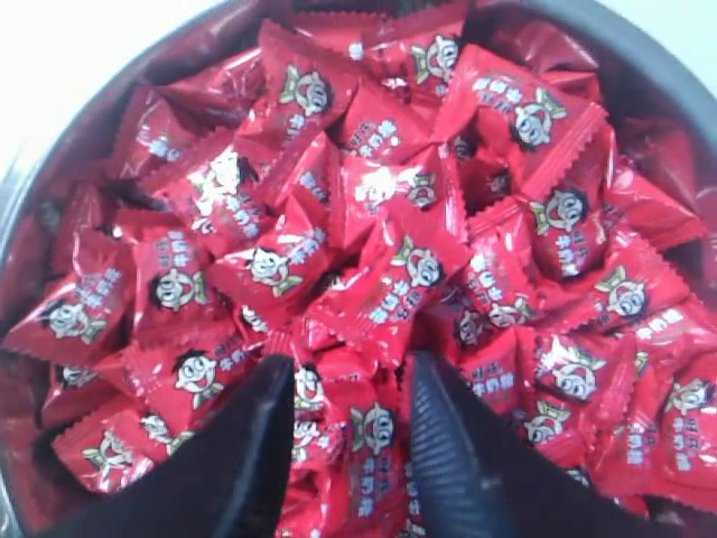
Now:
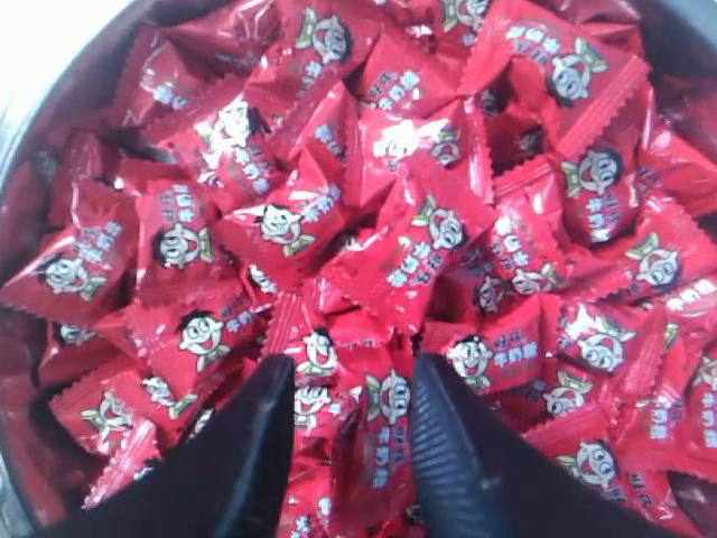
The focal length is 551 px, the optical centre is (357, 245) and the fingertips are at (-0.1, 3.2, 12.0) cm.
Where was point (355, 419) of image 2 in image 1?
[341, 451]
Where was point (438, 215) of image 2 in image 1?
[416, 255]
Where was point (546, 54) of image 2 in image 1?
[508, 104]
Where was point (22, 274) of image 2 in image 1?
[27, 319]
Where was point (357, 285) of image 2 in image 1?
[342, 322]
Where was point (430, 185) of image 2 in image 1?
[408, 226]
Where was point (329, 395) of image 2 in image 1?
[318, 428]
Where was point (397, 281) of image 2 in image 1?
[378, 318]
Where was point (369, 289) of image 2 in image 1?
[353, 326]
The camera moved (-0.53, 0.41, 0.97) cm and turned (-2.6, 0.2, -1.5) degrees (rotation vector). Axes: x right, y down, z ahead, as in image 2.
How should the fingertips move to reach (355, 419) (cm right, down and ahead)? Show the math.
Same point in image 1: (341, 451)
Lens distortion: small
With the camera's turn undone = (341, 451) rotated by (2.6, -0.2, 1.5) degrees = (334, 422)
Parallax in x = 334 - 355 = -21 px
Pixels from centre = 334 - 357 = -23 px
Depth = (focal length * move right - pixels from centre * move ahead) / parallax = (551 * (-0.53) - (-23) * 0.97) / (-21) = (-292.03 - (-22.31)) / (-21) = -269.72 / (-21) = 12.8 cm
Right of the camera = (x - centre x) * depth / focal length = (355 - 357) * 12.8 / 551 = 0.0 cm
Down from the camera = (y - centre y) * depth / focal length = (419 - 245) * 12.8 / 551 = 4.0 cm
From the fingertips = (right, down, depth) - fingertips = (0.0, 4.0, 12.8) - (-0.1, 3.2, 12.0) = (0.1, 0.8, 0.8) cm
Between the fingers? maybe
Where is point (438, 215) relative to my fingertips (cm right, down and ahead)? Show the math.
Same point in image 1: (416, 255)
Lens distortion: small
With the camera's turn undone = (416, 255) rotated by (2.6, -0.2, 1.5) degrees = (414, 232)
Parallax in x = 414 - 438 = -24 px
Pixels from centre = 414 - 357 = 57 px
Depth = (focal length * move right - pixels from centre * move ahead) / parallax = (551 * (-0.53) - 57 * 0.97) / (-24) = (-292.03 - 55.29) / (-24) = -347.32 / (-24) = 14.5 cm
Right of the camera = (x - centre x) * depth / focal length = (438 - 357) * 14.5 / 551 = 2.1 cm
Down from the camera = (y - centre y) * depth / focal length = (215 - 245) * 14.5 / 551 = -0.8 cm
From the fingertips = (right, down, depth) - fingertips = (2.1, -0.8, 14.5) - (-0.1, 3.2, 12.0) = (2.2, -4.0, 2.5) cm
Between the fingers? no
